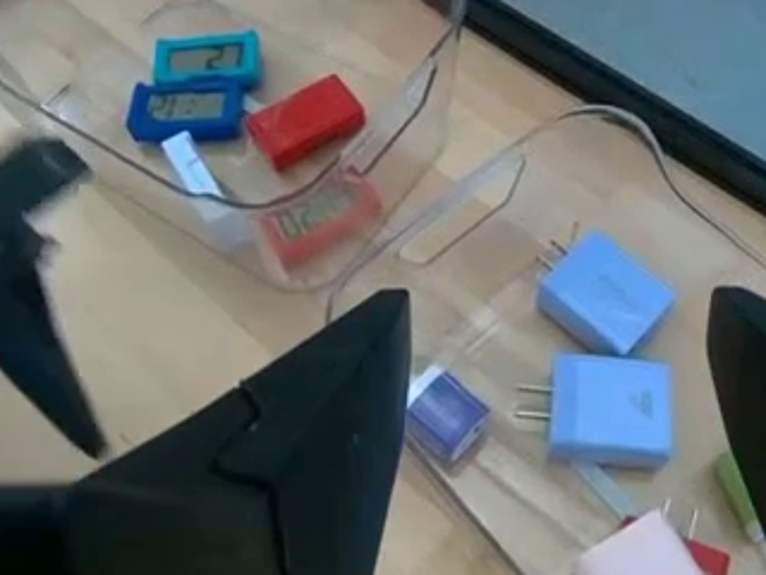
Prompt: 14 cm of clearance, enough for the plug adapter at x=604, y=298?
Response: yes

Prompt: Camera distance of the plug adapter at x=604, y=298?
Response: 39.2 cm

